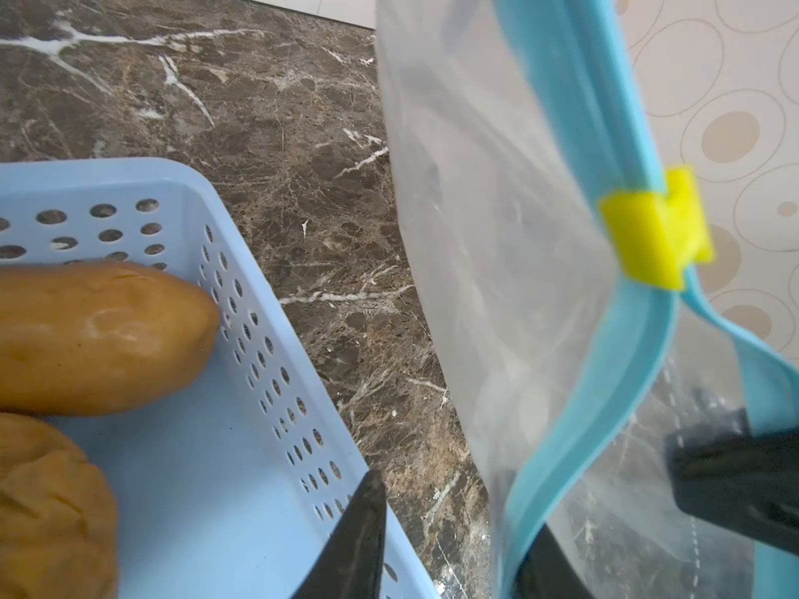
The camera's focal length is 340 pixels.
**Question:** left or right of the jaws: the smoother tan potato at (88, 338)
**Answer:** left

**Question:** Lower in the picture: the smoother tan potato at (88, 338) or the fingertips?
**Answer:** the fingertips

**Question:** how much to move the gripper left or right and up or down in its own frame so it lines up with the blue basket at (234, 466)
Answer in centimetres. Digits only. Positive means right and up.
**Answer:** (-10.7, -6.6)

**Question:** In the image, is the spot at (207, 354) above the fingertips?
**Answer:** yes

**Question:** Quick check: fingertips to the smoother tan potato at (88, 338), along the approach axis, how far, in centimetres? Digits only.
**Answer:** 4.6

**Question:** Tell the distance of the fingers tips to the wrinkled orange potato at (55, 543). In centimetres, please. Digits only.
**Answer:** 12.7

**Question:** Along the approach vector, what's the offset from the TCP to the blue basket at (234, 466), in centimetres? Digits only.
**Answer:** 5.8

